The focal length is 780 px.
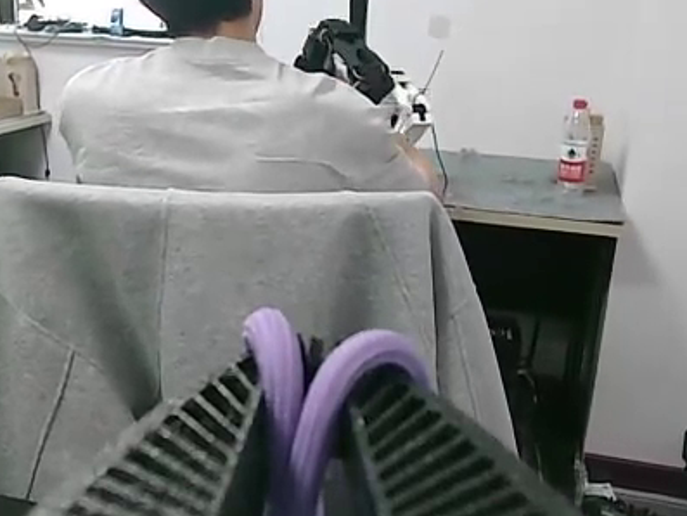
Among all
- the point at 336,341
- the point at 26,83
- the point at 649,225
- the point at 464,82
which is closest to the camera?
the point at 336,341

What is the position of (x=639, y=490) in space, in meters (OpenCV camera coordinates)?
(0.667, 0.523, 1.793)

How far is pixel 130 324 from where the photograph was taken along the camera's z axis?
78.4 cm

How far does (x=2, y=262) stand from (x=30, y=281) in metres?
0.032

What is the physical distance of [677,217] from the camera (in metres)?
1.722

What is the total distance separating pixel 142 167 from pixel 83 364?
0.799 feet

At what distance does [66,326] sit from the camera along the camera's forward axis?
0.780 meters

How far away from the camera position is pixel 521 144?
85.28 inches

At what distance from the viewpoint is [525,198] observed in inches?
71.37

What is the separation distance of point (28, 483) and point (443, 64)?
1686mm

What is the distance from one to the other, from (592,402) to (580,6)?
1.007 m

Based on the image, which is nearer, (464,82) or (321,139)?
(321,139)

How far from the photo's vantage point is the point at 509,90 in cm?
212.5

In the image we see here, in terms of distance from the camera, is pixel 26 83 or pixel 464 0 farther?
pixel 26 83

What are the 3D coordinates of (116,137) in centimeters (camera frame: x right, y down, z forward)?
(-26.9, -14.3, 92.1)

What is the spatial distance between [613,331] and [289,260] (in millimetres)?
1296

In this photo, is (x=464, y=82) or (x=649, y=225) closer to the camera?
(x=649, y=225)

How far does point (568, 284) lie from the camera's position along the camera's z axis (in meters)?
1.952

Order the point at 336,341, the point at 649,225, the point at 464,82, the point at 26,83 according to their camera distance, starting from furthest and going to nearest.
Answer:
the point at 26,83
the point at 464,82
the point at 649,225
the point at 336,341

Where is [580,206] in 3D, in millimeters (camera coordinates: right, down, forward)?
(539, -116, 1764)

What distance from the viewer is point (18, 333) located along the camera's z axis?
0.777 m

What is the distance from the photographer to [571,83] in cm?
205.6

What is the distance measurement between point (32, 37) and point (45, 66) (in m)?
0.108
